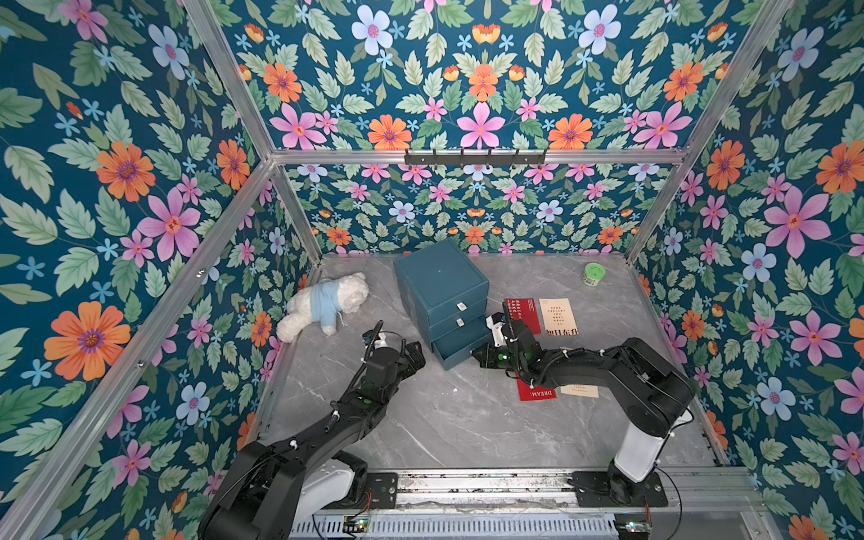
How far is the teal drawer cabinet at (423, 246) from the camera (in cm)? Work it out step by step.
True size ≈ 15.0 cm
Opposite edges: (398, 255), (448, 238)
Size in pixels = √((448 − 398)² + (255 − 238)²) = 53 px
Focal length ≈ 330 px
Distance = focal length × true size ÷ size in pixels = 330 × 15.0 ÷ 53 = 93.4 cm
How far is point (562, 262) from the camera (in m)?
1.222
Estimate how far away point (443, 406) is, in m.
0.880
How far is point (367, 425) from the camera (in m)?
0.628
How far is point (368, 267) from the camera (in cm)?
118.7
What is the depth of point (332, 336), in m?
1.006
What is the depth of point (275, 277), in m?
1.023
